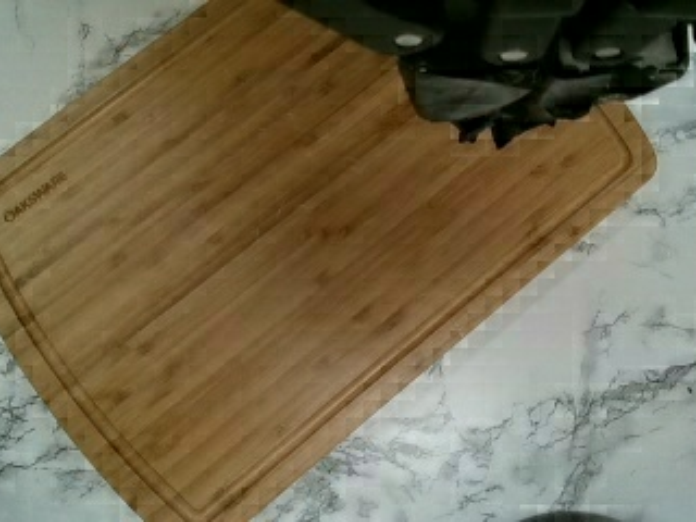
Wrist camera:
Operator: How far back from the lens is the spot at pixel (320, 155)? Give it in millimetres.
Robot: The depth is 453mm.
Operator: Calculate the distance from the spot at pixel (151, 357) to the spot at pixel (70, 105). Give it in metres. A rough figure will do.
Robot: Close to 0.19m.
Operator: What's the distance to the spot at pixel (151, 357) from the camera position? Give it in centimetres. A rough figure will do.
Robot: 43cm, roughly.
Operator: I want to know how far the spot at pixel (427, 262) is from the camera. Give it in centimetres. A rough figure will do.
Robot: Close to 44cm.
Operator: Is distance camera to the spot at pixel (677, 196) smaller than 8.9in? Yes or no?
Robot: No
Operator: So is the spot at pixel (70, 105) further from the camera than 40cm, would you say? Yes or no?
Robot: Yes
